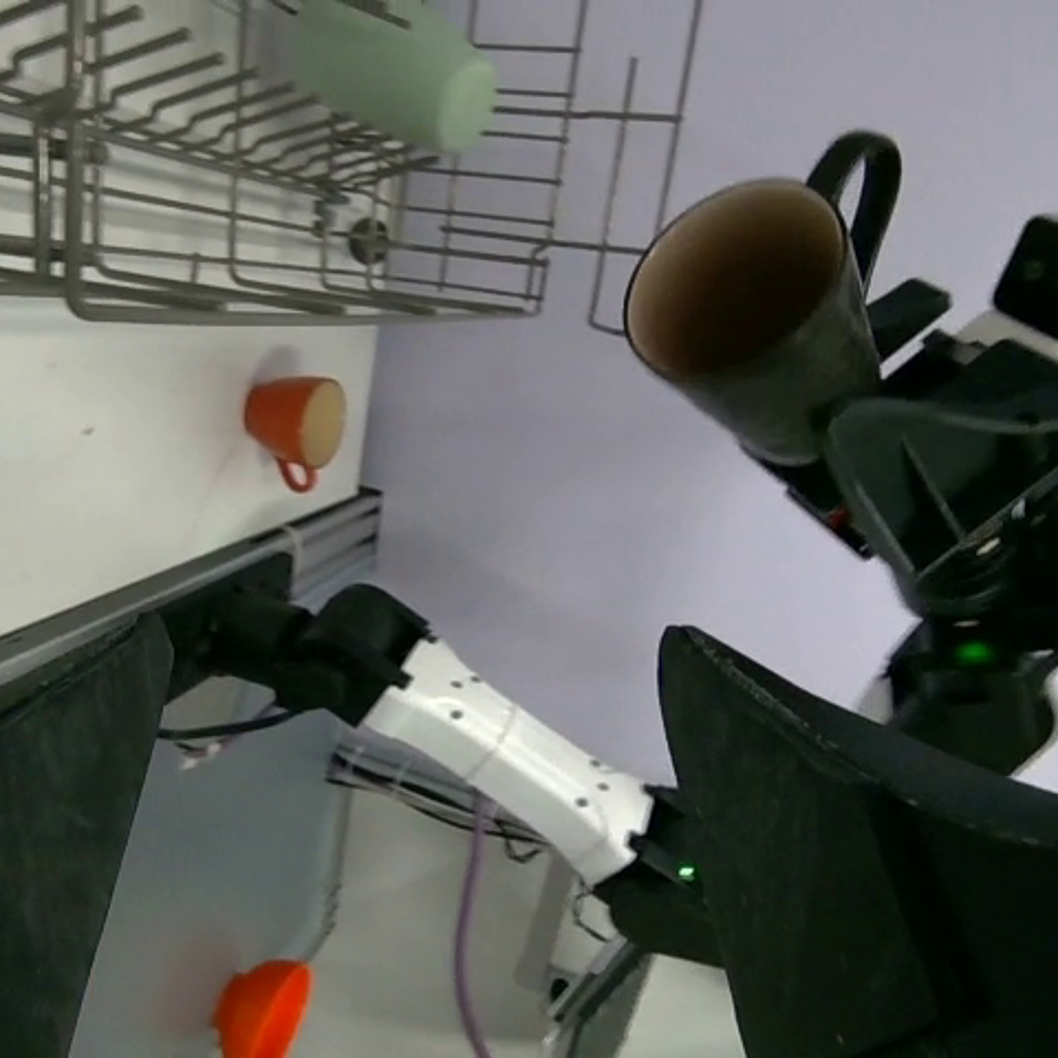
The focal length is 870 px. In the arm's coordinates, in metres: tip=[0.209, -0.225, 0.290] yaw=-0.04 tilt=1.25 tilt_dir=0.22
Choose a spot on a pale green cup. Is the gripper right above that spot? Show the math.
Pale green cup: at (393, 67)
Spot straight below the gripper: left of the image
Error right in the image ≈ 0.383 m
Error up in the image ≈ 0.030 m
Image right, in the arm's axes = (cos(yaw), sin(yaw)) = (cos(-0.04), sin(-0.04)) = (0.999, -0.040)
Image up, in the arm's axes = (-sin(yaw), cos(yaw)) = (0.040, 0.999)
Move = error right · image right + error up · image up = 0.383 · (0.999, -0.040) + 0.030 · (0.040, 0.999) = (0.384, 0.015) m
Goal = tip + move = (0.209, -0.225) + (0.384, 0.015) = (0.593, -0.210) m
Length of the move = √(0.384² + 0.015²) = 0.384 m
Lined up (within 0.02 m)? 0.384 ≥ 0.02, so no
